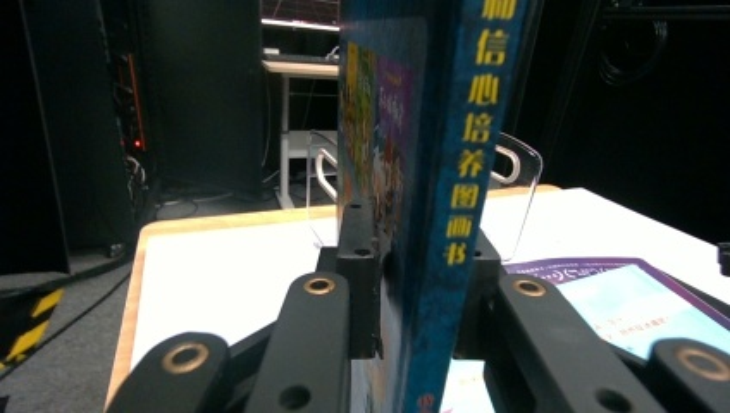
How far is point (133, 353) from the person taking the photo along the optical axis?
306 millimetres

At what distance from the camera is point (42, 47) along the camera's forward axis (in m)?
1.120

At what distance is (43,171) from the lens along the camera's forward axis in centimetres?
108.5

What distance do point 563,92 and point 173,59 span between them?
172.2 cm

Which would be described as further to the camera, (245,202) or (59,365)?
(245,202)

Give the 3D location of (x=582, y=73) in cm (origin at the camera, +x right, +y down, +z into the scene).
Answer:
(88.9, -55.0, 152.1)

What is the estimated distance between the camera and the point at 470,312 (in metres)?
0.079

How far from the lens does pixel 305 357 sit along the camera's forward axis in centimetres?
5.4

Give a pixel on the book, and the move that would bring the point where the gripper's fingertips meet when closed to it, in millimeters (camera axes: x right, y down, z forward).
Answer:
[422, 198], offset (0, -9, -53)

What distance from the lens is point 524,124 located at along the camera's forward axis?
5.519ft

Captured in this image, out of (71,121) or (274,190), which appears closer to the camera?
(71,121)

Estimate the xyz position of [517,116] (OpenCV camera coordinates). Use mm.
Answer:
(680, -409, 1673)

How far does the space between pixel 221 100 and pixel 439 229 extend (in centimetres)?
180.6

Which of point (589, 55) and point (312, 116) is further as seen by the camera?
point (312, 116)

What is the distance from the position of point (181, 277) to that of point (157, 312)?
0.052m

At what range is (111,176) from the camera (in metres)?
1.347

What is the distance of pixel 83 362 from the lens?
1.019 m

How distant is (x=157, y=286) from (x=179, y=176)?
173.1cm
